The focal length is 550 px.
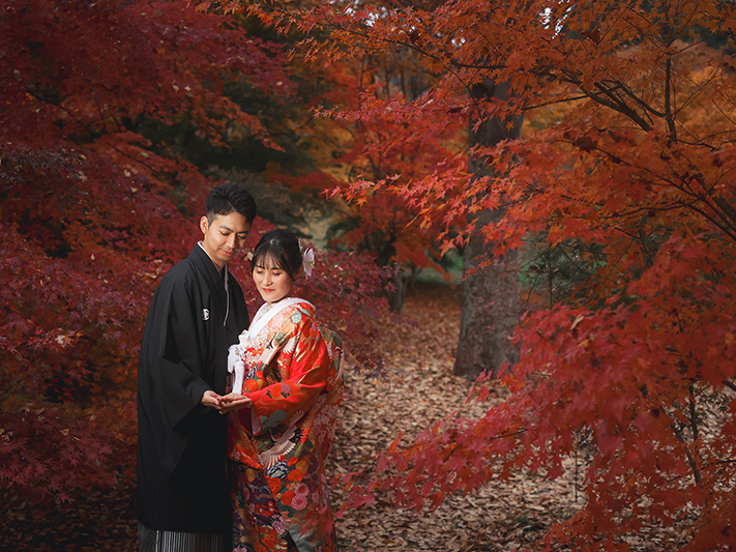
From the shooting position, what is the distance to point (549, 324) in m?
2.14

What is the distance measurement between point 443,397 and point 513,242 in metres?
5.58

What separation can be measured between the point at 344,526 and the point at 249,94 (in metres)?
7.99

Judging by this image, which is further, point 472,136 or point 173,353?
point 472,136

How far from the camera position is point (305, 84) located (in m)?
10.8

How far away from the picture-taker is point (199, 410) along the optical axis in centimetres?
244

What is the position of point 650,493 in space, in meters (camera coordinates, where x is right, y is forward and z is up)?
(1.22, 2.41, -0.94)

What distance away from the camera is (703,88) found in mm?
2712

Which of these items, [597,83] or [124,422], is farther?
[124,422]

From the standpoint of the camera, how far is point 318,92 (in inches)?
435

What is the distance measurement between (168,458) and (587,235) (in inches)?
83.6

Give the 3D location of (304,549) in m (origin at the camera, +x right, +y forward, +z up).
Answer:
(-0.29, 2.57, -1.26)

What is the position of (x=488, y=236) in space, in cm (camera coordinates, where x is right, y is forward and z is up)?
(64, 294, 21)

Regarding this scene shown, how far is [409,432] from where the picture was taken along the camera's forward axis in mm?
6673

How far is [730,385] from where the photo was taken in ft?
7.50

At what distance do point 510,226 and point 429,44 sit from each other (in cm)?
132

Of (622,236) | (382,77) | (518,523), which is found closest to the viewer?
(622,236)

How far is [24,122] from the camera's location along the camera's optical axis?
3.84 m

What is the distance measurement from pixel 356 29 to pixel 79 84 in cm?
230

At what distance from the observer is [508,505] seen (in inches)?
192

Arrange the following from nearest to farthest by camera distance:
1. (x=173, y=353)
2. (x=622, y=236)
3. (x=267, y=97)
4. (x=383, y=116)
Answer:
(x=173, y=353)
(x=622, y=236)
(x=383, y=116)
(x=267, y=97)

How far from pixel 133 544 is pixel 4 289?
219 cm
